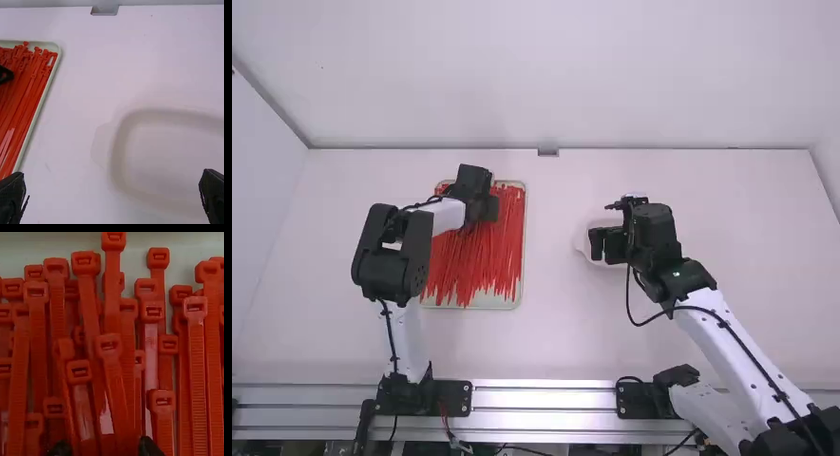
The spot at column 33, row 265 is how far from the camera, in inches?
Depth: 4.2 inches.
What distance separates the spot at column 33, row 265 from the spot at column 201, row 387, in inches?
Just about 3.3 inches.
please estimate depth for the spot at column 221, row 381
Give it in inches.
Maybe 4.1 inches.
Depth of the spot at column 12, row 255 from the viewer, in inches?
About 4.3 inches.
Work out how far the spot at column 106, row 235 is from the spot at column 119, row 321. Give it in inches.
They're about 1.4 inches apart.
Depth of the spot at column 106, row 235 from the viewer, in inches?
About 4.1 inches from the camera.
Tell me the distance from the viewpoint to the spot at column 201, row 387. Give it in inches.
Depth: 4.0 inches.
